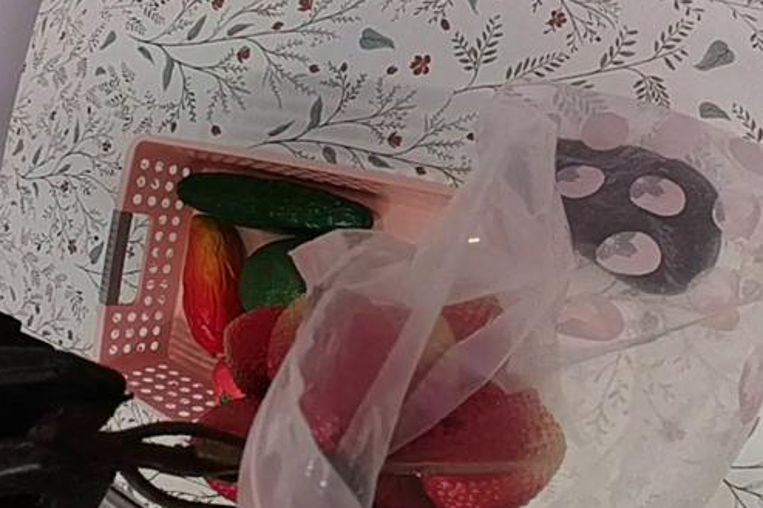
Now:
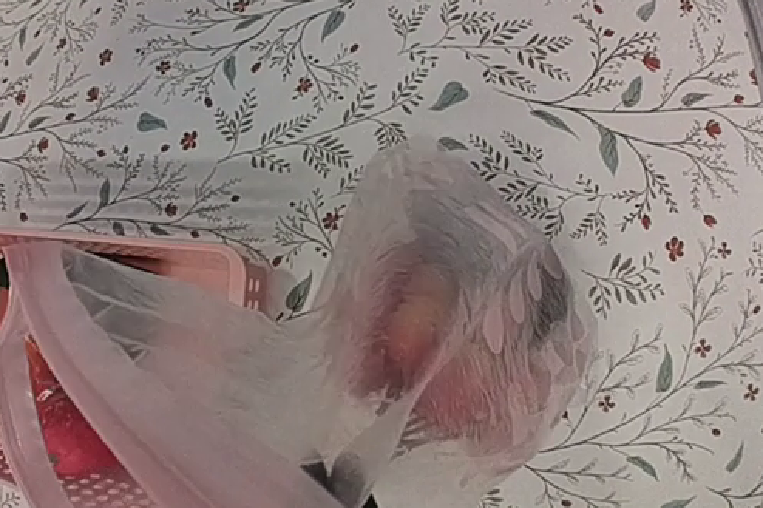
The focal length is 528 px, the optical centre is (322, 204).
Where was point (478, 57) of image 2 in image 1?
[745, 18]
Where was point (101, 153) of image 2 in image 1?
[313, 69]
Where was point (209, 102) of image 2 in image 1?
[446, 25]
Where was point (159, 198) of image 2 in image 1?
[382, 125]
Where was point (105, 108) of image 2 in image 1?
[321, 20]
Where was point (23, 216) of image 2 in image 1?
[216, 130]
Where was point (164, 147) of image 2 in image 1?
[391, 69]
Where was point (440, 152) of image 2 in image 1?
[703, 118]
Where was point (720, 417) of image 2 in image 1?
out of view
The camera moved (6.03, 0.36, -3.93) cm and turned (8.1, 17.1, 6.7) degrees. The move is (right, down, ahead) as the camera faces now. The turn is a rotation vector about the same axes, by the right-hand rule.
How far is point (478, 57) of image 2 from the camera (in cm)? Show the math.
Match in image 1: (745, 18)
Lens distortion: too large to triangulate
Depth by eye ≈ 39.2 cm
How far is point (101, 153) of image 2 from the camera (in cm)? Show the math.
Match in image 1: (313, 69)
Lens distortion: too large to triangulate
Depth by eye ≈ 45.6 cm
